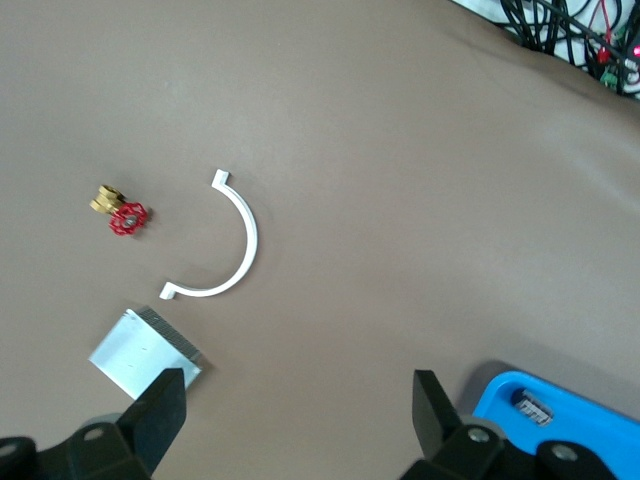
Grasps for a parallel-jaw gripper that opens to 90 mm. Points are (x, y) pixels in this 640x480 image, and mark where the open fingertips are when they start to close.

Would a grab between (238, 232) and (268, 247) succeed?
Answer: Yes

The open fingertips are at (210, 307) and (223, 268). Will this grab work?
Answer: Yes

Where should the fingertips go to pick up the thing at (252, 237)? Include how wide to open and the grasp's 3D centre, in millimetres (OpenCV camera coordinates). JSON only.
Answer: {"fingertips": [[239, 257], [259, 267]], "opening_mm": 31, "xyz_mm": [-103, 25, 543]}

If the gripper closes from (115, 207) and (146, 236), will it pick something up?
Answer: Yes

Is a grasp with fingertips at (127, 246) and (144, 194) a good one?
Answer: Yes

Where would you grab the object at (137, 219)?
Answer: [[112, 207], [155, 227]]

